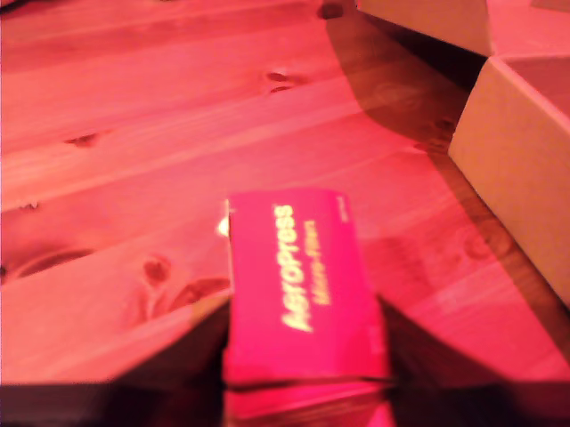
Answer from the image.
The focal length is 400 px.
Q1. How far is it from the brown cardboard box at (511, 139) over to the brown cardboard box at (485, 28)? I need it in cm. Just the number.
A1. 6.4

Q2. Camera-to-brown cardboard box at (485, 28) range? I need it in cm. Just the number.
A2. 21.9

